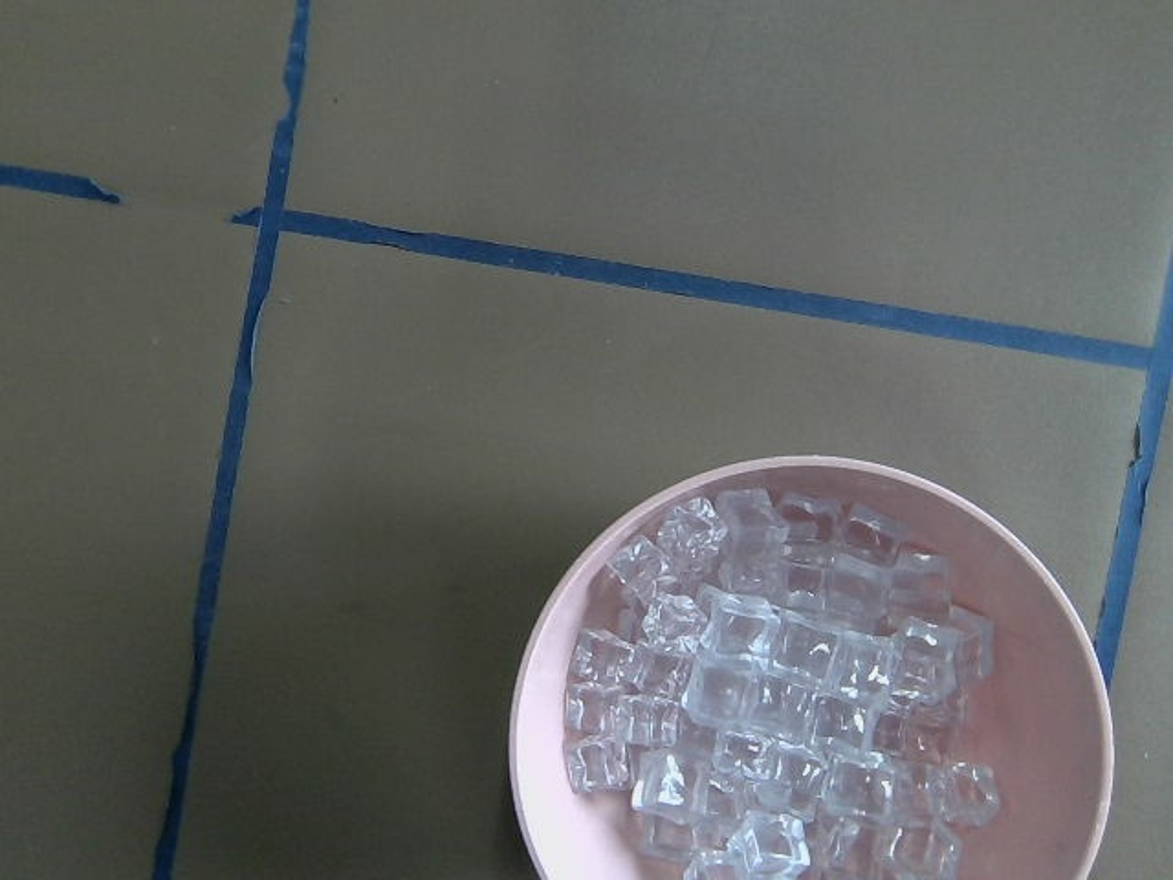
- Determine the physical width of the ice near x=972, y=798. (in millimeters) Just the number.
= 20
